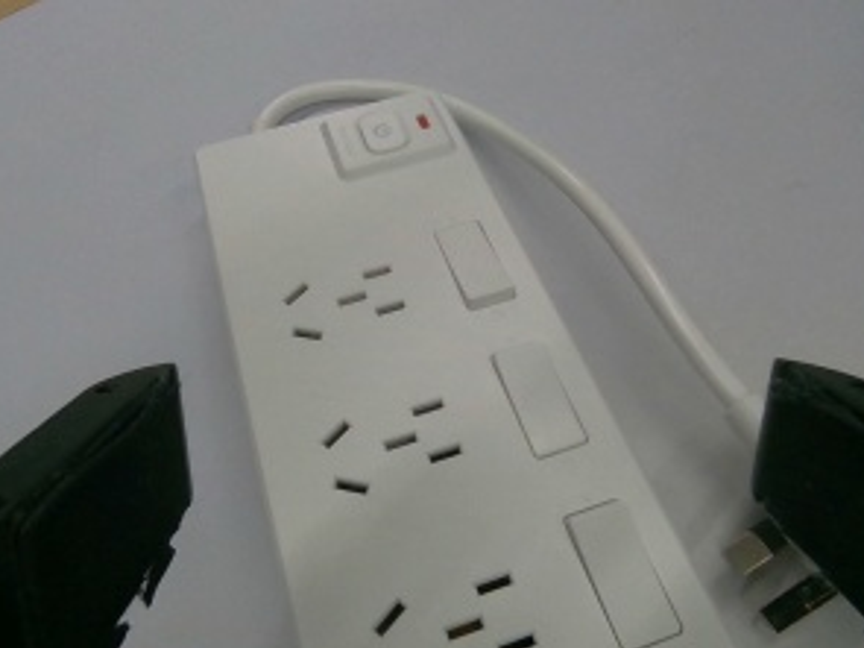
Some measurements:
If I'm facing the camera, should I look to my left or right of the power button at (385,136) to find the switch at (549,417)? -> Left
If the power button at (385,136) and the white power strip swapped places, would the power button at (385,136) end up farther from the camera than it is now? -> No
If the camera moved only as far as the white power strip is away, would it still fall short of the power button at (385,136)? -> Yes
With pixel x growing to the right, is the x of the switch minus the x of the power button at (385,136) positive or negative? -> Positive
